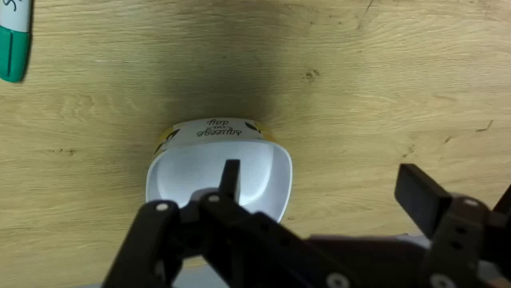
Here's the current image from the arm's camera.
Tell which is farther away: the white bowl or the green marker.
The white bowl.
